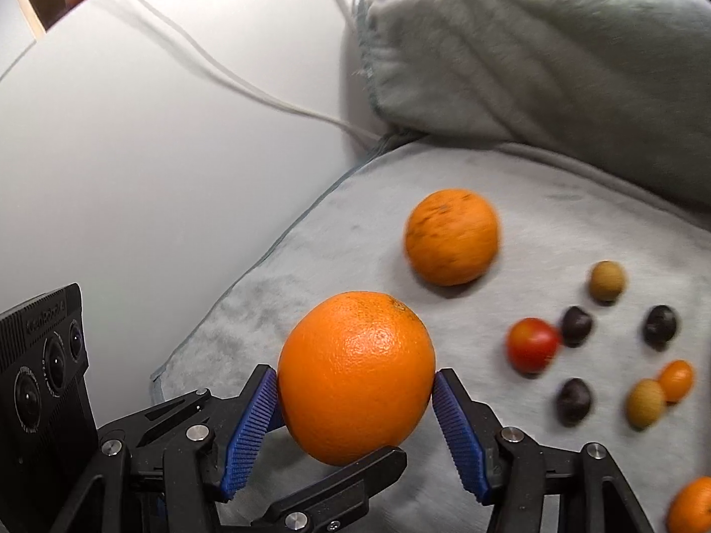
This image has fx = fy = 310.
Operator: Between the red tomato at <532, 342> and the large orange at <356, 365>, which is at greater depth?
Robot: the red tomato
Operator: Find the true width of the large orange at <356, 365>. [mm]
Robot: 61 millimeters
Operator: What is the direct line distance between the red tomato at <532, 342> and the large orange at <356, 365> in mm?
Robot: 109 millimeters
